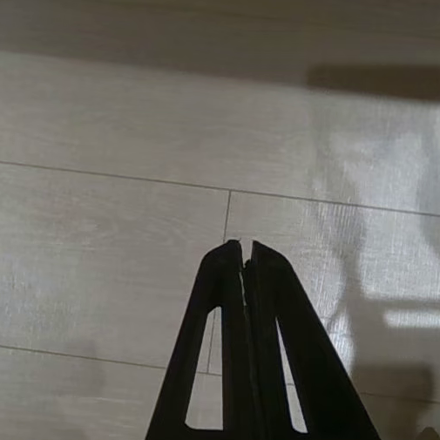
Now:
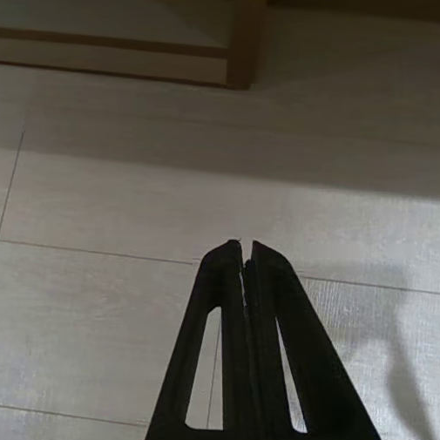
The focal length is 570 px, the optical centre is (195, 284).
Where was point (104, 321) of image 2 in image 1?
[94, 250]
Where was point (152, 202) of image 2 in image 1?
[144, 112]
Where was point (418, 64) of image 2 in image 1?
out of view
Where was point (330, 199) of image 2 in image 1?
[350, 108]
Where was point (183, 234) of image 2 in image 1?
[180, 150]
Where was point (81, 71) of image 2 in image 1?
out of view
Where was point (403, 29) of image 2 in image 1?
out of view
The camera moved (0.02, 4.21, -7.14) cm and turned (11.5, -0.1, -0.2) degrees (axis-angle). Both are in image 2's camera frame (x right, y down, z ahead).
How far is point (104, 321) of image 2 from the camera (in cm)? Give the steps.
Same point in image 1: (94, 250)
Lens distortion: small
Without the rotation = (94, 250) rotated by (-11.5, 0.1, 0.2) degrees = (94, 365)
Parallax in y = 365 - 321 = 44 px
Pixels from centre = 365 - 284 = 81 px
Depth = (focal length * move down - pixels from centre * move ahead) / parallax = (570 * 4.21 - 81 * (-7.14)) / 44 = (2399.7 - (-578.34)) / 44 = 2978.04 / 44 = 67.7 cm
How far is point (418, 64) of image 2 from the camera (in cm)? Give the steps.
Same point in image 1: out of view, so can't triangulate
Depth by eye ~ 75.8 cm
